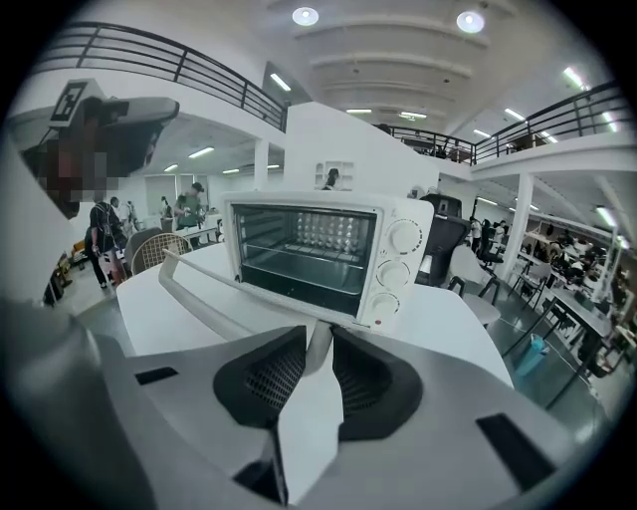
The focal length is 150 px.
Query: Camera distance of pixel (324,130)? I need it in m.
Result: 2.89m
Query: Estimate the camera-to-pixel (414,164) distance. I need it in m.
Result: 2.79m
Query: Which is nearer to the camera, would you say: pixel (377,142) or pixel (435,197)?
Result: pixel (435,197)
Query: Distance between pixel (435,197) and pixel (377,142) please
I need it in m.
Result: 2.81m
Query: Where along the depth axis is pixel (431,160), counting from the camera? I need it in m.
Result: 3.15m
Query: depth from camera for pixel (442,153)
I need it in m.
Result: 3.14m
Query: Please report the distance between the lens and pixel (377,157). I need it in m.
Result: 2.91m
